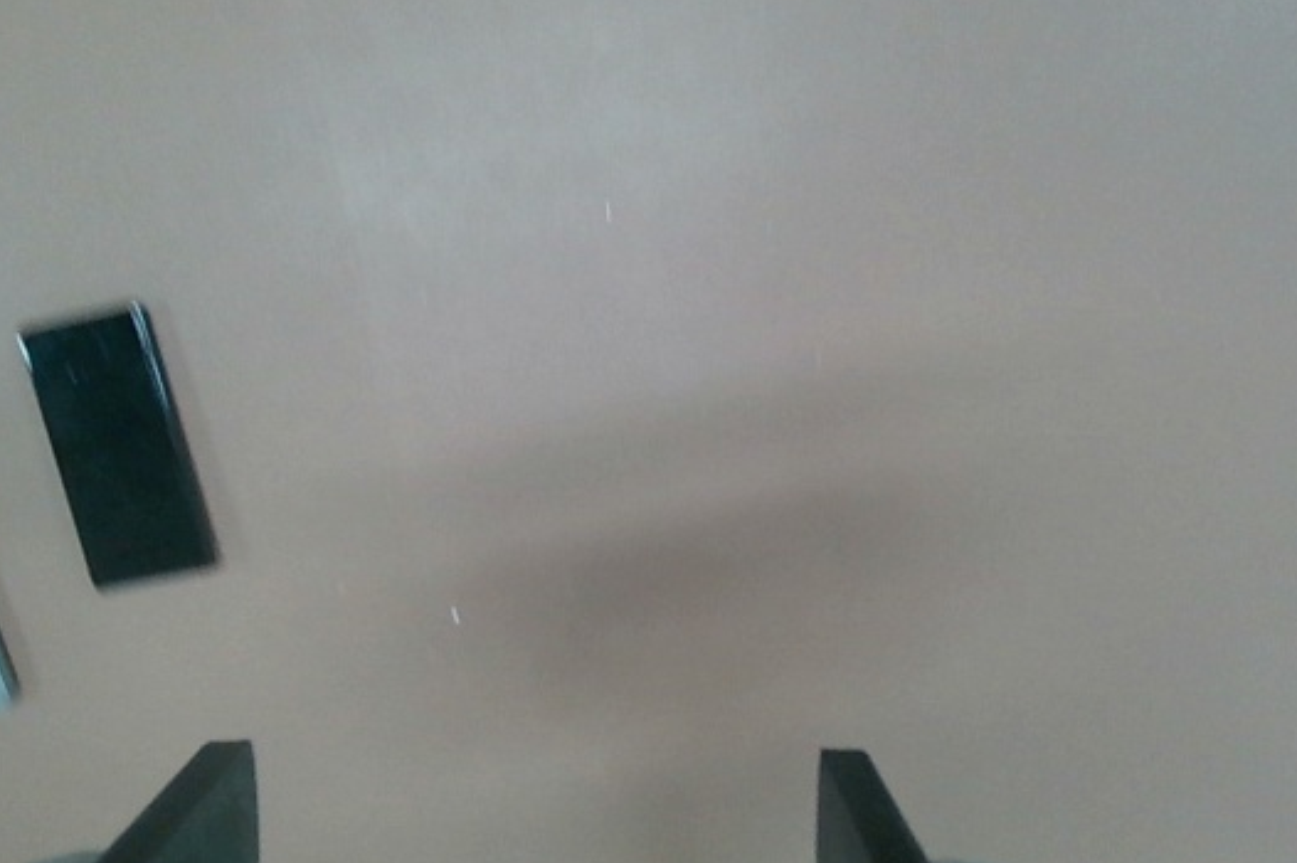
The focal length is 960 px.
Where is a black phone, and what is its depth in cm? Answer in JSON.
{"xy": [114, 425], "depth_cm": 54.1}
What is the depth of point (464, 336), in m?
0.54
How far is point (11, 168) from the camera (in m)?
0.52
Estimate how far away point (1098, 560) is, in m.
0.56
